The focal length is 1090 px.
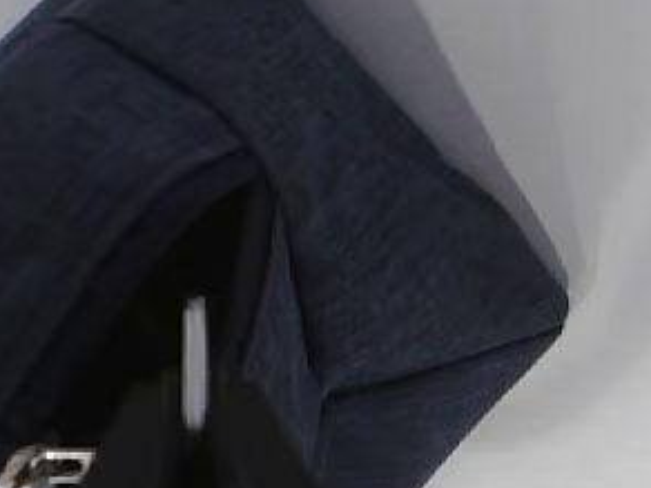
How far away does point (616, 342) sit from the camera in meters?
0.256

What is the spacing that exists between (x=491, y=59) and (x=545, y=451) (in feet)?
0.320

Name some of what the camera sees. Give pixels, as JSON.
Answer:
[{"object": "silver zipper slider", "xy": [43, 471]}]

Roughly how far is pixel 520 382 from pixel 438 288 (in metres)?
0.055

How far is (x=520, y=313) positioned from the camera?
9.52 inches

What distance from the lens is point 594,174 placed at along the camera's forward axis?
24.5 centimetres

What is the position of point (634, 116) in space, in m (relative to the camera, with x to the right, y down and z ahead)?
(0.063, -0.026, 0.235)

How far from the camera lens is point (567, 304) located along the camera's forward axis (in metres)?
0.251

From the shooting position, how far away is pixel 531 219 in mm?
256

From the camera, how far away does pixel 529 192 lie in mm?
254

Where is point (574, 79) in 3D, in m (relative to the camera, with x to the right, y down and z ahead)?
(0.052, -0.035, 0.239)

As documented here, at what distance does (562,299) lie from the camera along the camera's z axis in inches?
9.79

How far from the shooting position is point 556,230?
253 millimetres
